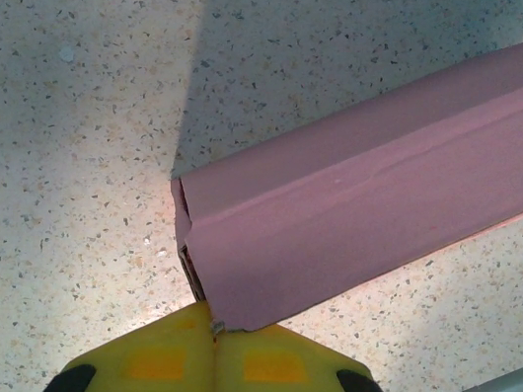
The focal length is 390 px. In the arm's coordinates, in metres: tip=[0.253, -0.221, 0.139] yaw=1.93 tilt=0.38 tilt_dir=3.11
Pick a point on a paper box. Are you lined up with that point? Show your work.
Paper box: pixel (290, 221)
Spot straight below the gripper: (182, 219)
Offset right in the picture ≈ 0.018 m
Offset up in the picture ≈ 0.025 m
Picture right, in the arm's axes = (cos(yaw), sin(yaw)) = (cos(1.93), sin(1.93)) = (-0.352, 0.936)
Picture up, in the arm's axes = (-sin(yaw), cos(yaw)) = (-0.936, -0.352)
Move = offset right * picture right + offset up * picture up = 0.018 * (-0.352, 0.936) + 0.025 * (-0.936, -0.352) = (-0.030, 0.008) m
Target = tip + move = (0.253, -0.221) + (-0.030, 0.008) = (0.223, -0.213) m
Length of the move = sqrt((-0.030)^2 + 0.008^2) = 0.031 m
Lined up (within 0.02 m)? 0.031 >= 0.02, so no
